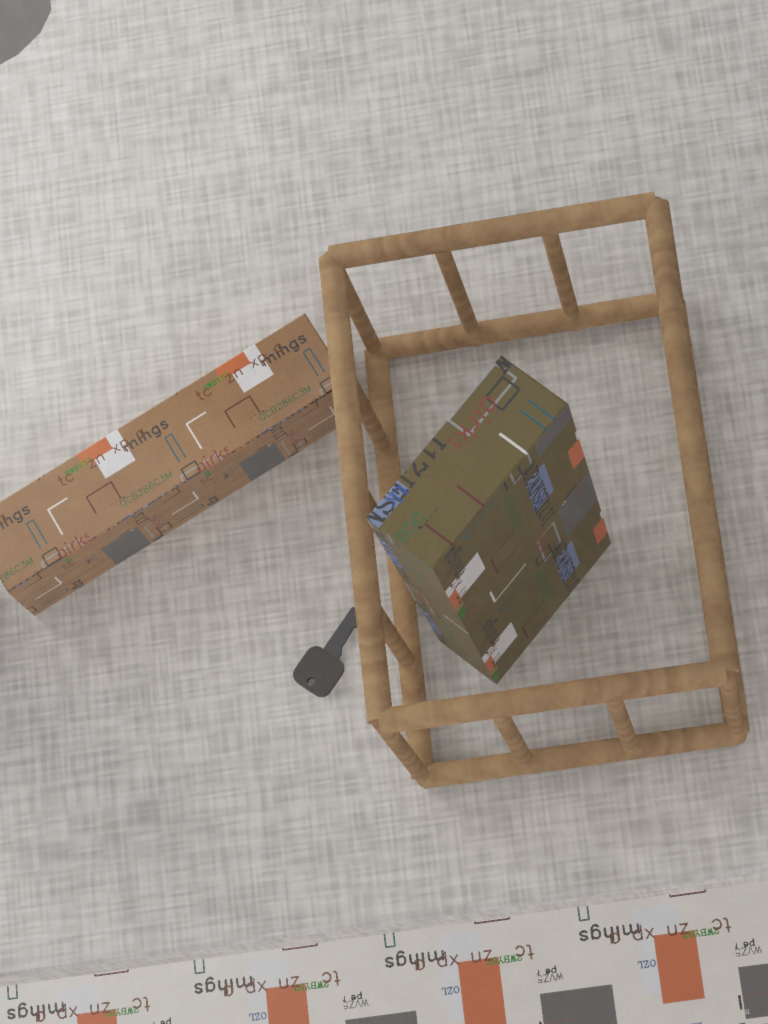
1. I want to know how far the spot at pixel (x=291, y=406) is from the camera. (Unit: m) Reply in plain English.
It's about 1.28 m away.
2. Quick check: how far is the box seen at (x=495, y=520) from the key seen at (x=325, y=660), in m? Reply in plain English.
Best guess: 0.20 m.
3. Tell me the distance from the viewpoint to the key seen at (x=325, y=660). (Unit: m) Reply in plain English.
1.28 m, roughly.
4. What is the distance between the camera and the box seen at (x=495, y=520), in m? Reply in plain English.
Maybe 1.10 m.
